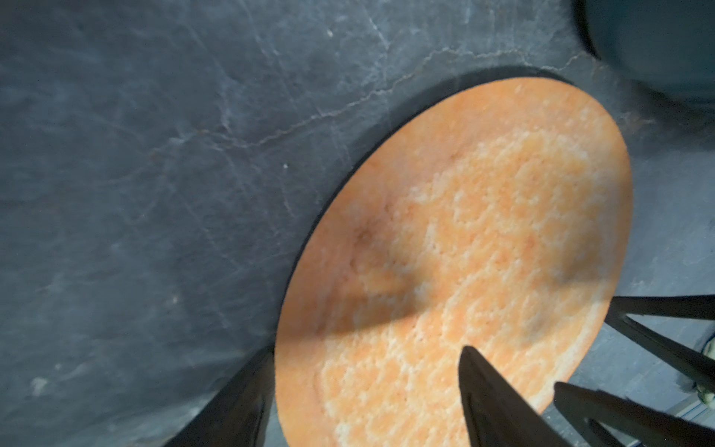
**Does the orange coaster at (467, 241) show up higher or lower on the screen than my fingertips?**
higher

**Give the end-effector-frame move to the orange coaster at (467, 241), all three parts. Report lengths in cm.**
4.6 centimetres to the right, 3.3 centimetres up, 2.9 centimetres forward

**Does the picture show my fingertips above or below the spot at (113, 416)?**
above

